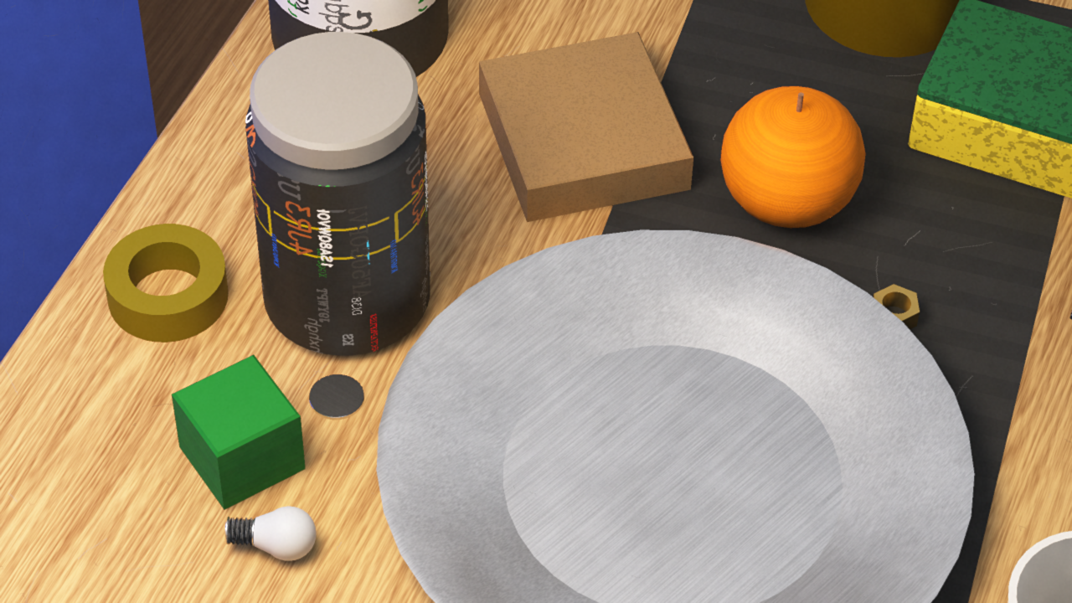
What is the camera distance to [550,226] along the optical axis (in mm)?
1196

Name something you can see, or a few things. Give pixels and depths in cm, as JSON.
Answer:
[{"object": "plate", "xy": [672, 435], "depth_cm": 111.3}]

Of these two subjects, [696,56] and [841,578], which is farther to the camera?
[696,56]

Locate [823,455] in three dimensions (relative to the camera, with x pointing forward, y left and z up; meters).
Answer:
(1.107, -0.124, -0.066)

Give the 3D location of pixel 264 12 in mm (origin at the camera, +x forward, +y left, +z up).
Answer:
(1287, 136, 145)

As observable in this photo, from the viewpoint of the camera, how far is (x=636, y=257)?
1160mm

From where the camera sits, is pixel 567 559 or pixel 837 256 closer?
pixel 567 559

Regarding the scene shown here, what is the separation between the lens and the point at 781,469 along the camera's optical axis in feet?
3.614

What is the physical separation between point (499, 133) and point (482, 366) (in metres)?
0.143

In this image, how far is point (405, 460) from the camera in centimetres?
108.4

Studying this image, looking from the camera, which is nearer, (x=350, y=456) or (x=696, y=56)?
(x=350, y=456)

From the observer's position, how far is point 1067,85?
1.203 meters

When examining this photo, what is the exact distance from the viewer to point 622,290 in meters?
1.154

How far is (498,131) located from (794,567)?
0.273 meters

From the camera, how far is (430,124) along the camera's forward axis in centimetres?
123.8

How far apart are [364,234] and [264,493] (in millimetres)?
119

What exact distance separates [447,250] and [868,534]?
243 mm

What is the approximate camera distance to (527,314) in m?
1.142
